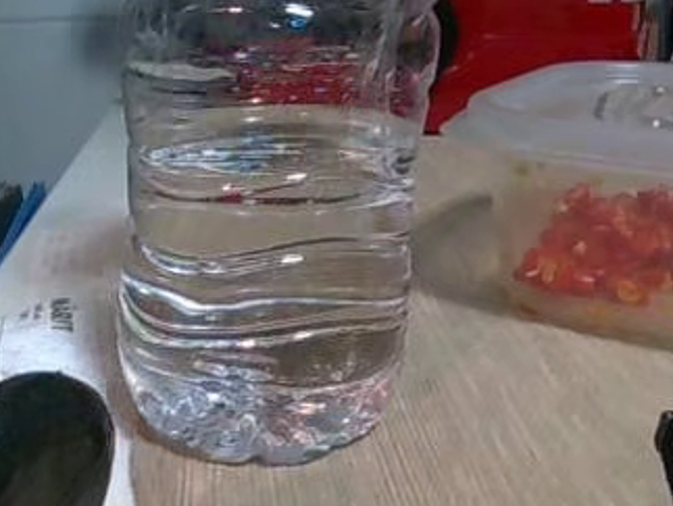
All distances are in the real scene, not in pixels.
The point at x=463, y=267 and the point at x=217, y=57 are 15.0 cm apart.
In this image, the depth of the point at x=217, y=57 is roughly 14.4 cm.
From the lens, the point at x=176, y=13 is about 14.2 cm away.
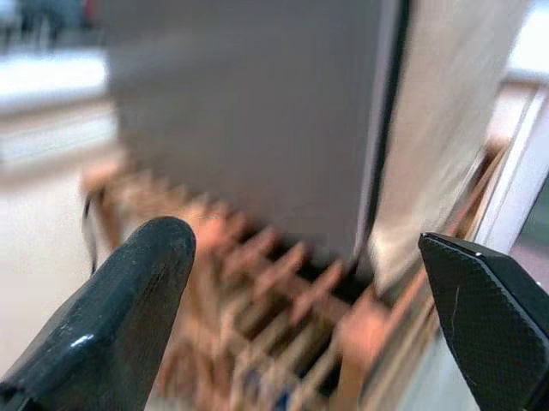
The point at x=274, y=284 and the point at x=375, y=254 are 10.3 cm apart.
In this image, the depth of the point at x=467, y=181 is roughly 42.0 cm.
From the lens, the point at x=414, y=86 is about 23.8 cm away.
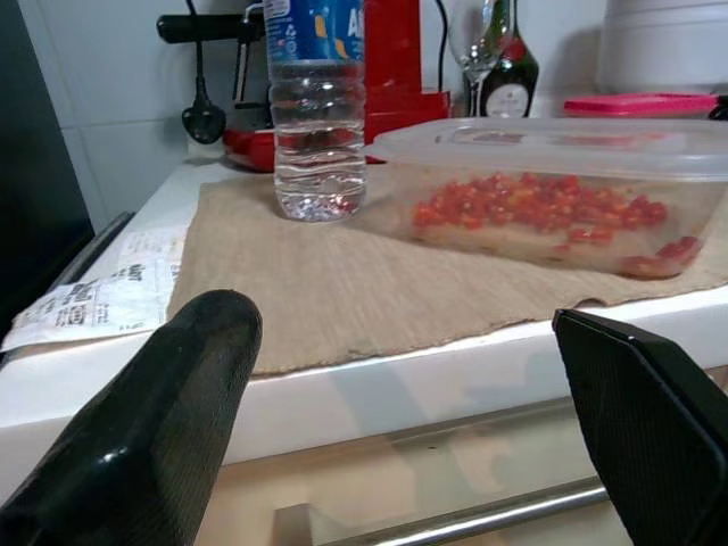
The point at x=614, y=369 and the point at x=60, y=56 are 69.4 cm apart.
In this image, the depth of the point at x=490, y=339 is roughly 18.4 cm.
From the lens, the point at x=60, y=56 is about 55.7 cm away.
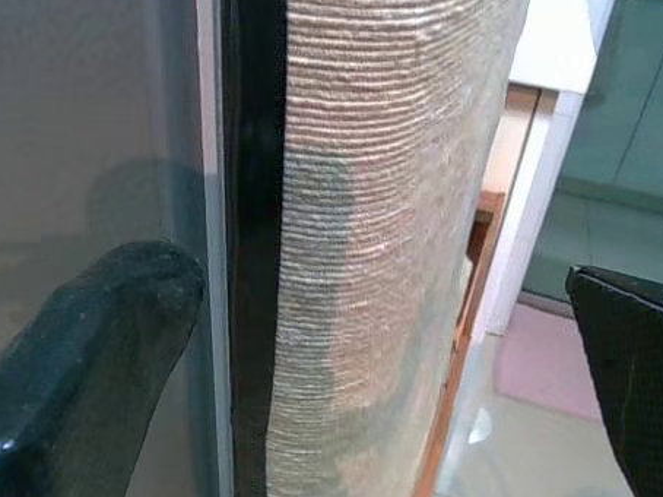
The point at x=319, y=298 and the point at x=374, y=274 are 1.2 cm apart.
In this image, the depth of the point at x=472, y=41 is roughly 11.5 cm.
From the lens, the point at x=319, y=298 is about 11.8 cm away.
